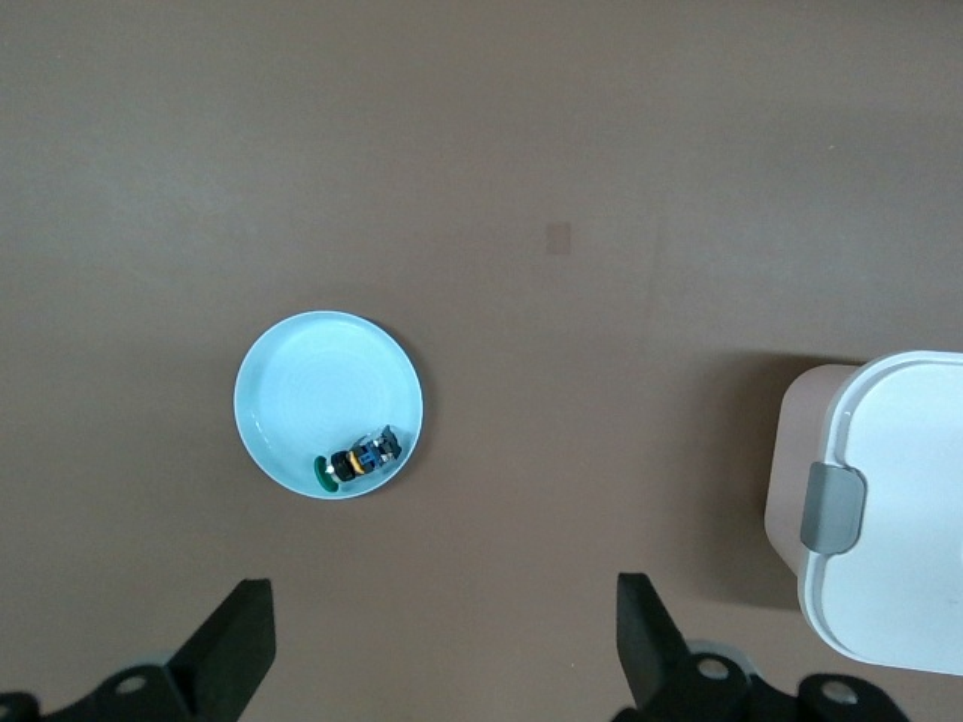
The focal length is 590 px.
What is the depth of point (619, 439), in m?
0.57
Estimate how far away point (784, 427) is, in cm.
53.6
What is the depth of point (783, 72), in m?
0.53
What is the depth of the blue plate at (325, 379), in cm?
57.7
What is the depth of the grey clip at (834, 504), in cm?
43.4
